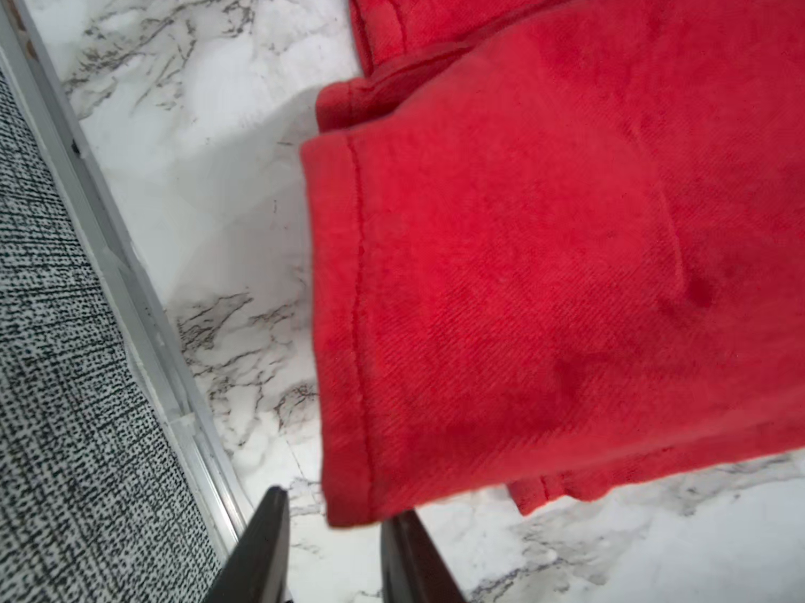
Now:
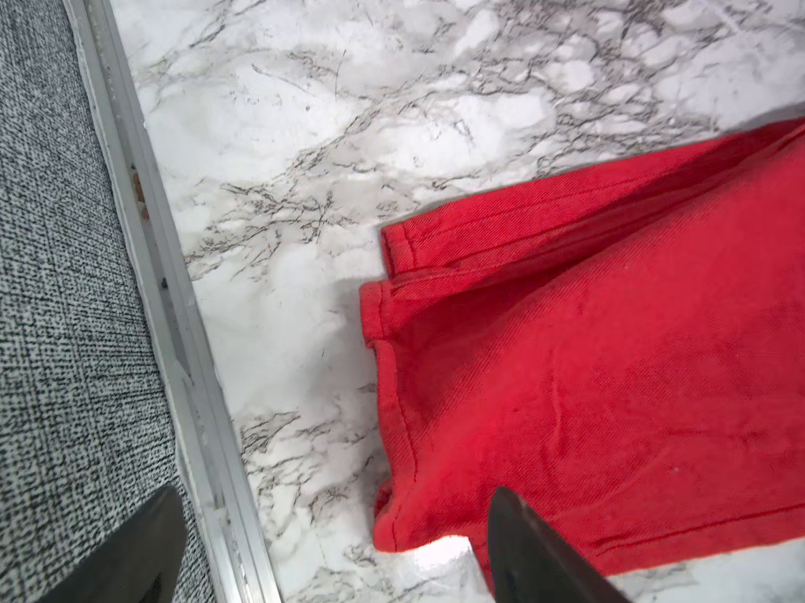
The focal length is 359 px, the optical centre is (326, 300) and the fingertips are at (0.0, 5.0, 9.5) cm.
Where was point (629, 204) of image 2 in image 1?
out of view
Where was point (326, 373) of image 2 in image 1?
[281, 236]
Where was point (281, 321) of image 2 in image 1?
[211, 166]
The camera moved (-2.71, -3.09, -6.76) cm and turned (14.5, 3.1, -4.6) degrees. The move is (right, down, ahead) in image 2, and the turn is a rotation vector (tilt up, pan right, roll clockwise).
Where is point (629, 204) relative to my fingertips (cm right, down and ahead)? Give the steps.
Match in image 1: out of view, so can't triangulate
Estimated depth ≈ 21.9 cm
Right of the camera ≈ 18.5 cm
Down from the camera ≈ -5.5 cm
From the fingertips = (right, down, depth) - fingertips = (18.5, -5.5, 21.9) - (0.0, 5.0, 9.5) = (18.5, -10.5, 12.4) cm
Between the fingers? no
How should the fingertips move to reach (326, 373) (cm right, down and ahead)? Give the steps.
Match in image 1: (281, 236)
Lens distortion: small
Without the rotation = (281, 236) rotated by (-14.5, -3.1, 4.6) degrees = (263, 323)
Disparity in x = 263 - 326 = -63 px
Pixels from centre = 263 - 326 = -63 px
Depth = (focal length × move right - pixels from centre × move ahead) / disparity = (359 × (-2.71) - (-63) × (-6.76)) / (-63) = (-972.89 - 425.88) / (-63) = -1398.77 / (-63) = 22.2 cm
Right of the camera ≈ 0.0 cm
Down from the camera ≈ 4.2 cm
From the fingertips = (right, down, depth) - fingertips = (0.0, 4.2, 22.2) - (0.0, 5.0, 9.5) = (0.0, -0.8, 12.7) cm
Between the fingers? no
